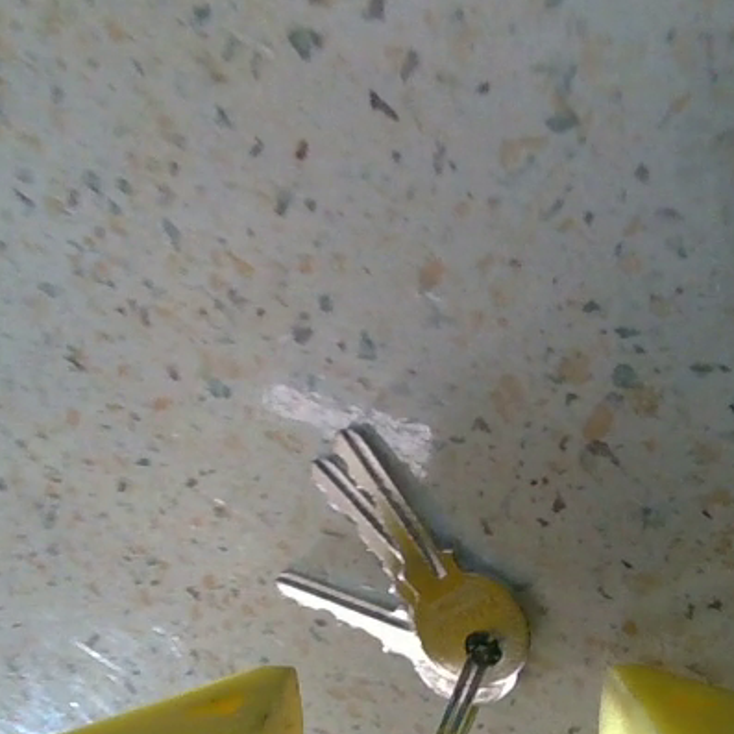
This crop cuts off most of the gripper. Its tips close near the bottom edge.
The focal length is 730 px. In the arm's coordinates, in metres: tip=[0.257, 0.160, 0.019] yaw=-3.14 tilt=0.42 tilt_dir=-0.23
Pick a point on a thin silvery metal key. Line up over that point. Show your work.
Thin silvery metal key: pixel (455, 623)
Spot straight below the gripper: (473, 662)
Error right in the picture ≈ -0.003 m
Error up in the picture ≈ 0.005 m
Picture right, in the arm's axes = (cos(yaw), sin(yaw)) = (cos(-3.14), sin(-3.14)) = (-1.000, -0.002)
Picture up, in the arm's axes = (-sin(yaw), cos(yaw)) = (0.002, -1.000)
Move = error right · picture right + error up · picture up = -0.003 · (-1.000, -0.002) + 0.005 · (0.002, -1.000) = (0.003, -0.005) m
Goal = tip + move = (0.257, 0.160) + (0.003, -0.005) = (0.260, 0.155) m
Length of the move = √(0.003² + (-0.005)²) = 0.006 m
Already lined up (within 0.02 m)? 0.006 < 0.02, so yes
